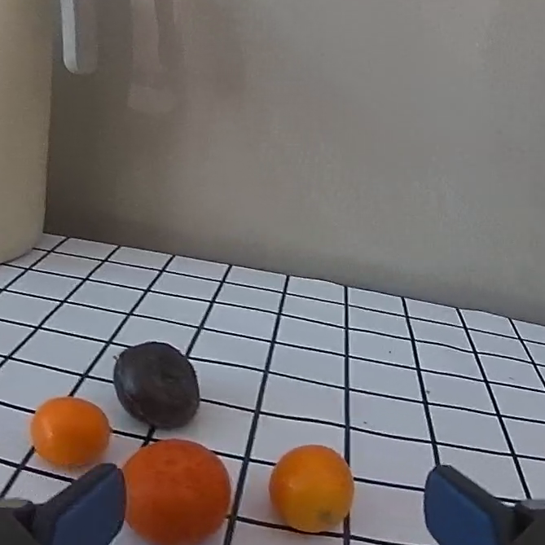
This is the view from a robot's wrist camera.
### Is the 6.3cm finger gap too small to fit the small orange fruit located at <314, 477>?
No

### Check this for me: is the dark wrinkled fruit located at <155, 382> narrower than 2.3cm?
No

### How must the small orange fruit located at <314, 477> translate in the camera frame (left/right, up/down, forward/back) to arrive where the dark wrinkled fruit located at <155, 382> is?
7.0cm to the left / 3.3cm up / 4.7cm forward

